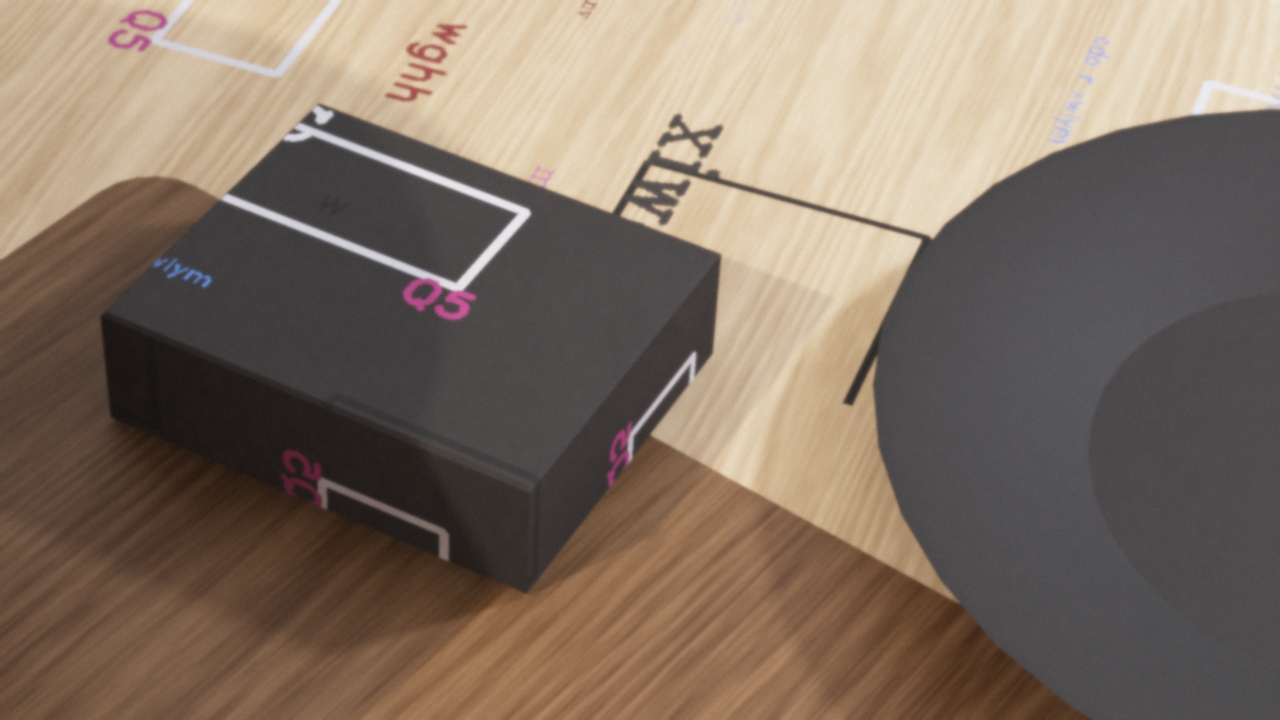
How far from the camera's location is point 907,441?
532 mm

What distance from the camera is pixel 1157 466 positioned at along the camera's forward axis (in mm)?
549

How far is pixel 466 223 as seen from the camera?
1.823ft

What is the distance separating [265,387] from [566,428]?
0.054 m

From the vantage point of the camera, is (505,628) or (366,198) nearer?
(505,628)

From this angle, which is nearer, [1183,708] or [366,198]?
[1183,708]

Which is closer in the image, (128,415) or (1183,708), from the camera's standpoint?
(1183,708)

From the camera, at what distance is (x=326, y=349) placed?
52.8 centimetres

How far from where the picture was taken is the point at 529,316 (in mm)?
537

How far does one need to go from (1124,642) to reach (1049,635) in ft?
0.047

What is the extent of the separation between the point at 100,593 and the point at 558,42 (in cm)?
18.3

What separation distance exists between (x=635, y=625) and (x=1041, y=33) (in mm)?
201

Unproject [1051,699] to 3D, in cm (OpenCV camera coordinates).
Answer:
(7.1, 5.8, 51.1)

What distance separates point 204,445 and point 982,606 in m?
0.145

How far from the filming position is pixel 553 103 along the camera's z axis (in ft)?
2.063

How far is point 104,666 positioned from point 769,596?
11.6 cm

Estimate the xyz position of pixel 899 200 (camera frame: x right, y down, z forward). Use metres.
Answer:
(0.053, -0.033, 0.610)

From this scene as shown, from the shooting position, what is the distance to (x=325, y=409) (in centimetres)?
51.8

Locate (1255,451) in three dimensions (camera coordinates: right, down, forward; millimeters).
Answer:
(114, 17, 553)

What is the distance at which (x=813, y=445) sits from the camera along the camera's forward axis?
55.6cm

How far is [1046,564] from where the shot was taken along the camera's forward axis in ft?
1.702
